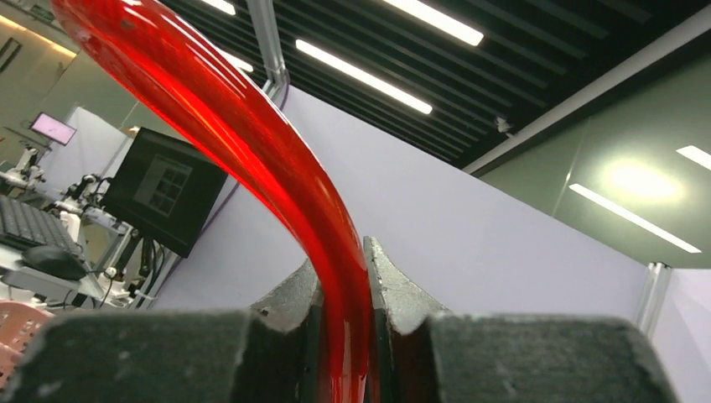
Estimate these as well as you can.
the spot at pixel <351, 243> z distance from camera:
89 millimetres
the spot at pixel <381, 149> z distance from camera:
855 millimetres
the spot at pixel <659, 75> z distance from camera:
1271 millimetres
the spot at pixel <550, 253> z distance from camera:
841 millimetres
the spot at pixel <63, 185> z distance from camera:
3303 millimetres
